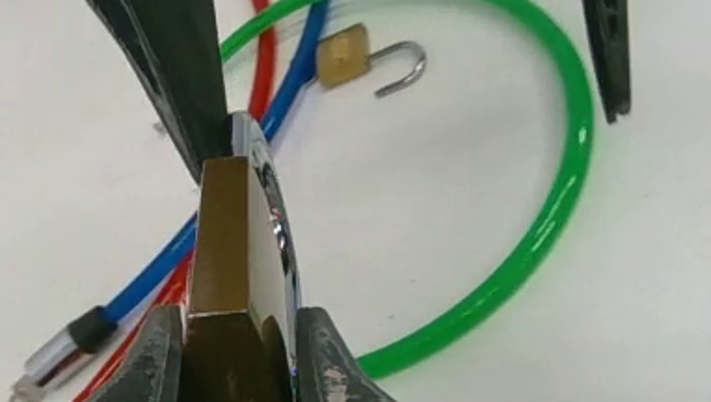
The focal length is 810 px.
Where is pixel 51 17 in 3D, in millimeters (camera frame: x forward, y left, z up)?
(729, 286, 172)

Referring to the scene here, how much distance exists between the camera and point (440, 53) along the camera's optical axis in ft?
1.54

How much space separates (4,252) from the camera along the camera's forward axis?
57.6 centimetres

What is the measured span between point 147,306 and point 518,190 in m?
0.22

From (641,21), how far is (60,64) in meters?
0.47

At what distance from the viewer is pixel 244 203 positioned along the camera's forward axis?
0.448ft

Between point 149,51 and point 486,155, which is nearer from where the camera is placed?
point 149,51

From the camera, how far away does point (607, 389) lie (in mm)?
332

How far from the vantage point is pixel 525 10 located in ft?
1.45

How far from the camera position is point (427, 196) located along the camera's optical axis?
42.1cm

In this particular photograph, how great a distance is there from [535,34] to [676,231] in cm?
13.6

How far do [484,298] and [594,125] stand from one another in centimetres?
10.1

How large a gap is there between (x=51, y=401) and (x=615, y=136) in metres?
0.35

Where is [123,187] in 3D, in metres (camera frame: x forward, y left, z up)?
(0.546, 0.162, 0.010)

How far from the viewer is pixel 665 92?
1.284 feet

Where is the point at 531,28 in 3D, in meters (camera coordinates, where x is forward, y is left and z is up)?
(0.440, -0.091, 0.090)

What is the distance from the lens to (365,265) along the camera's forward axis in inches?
16.40

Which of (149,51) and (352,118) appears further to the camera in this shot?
(352,118)

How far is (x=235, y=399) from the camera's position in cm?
9.7

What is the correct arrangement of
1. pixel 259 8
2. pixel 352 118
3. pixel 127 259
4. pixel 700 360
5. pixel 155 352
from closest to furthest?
pixel 155 352 < pixel 700 360 < pixel 352 118 < pixel 127 259 < pixel 259 8

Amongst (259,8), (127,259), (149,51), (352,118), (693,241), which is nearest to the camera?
(149,51)

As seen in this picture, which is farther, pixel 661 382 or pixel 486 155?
pixel 486 155

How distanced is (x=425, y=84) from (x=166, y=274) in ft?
0.60
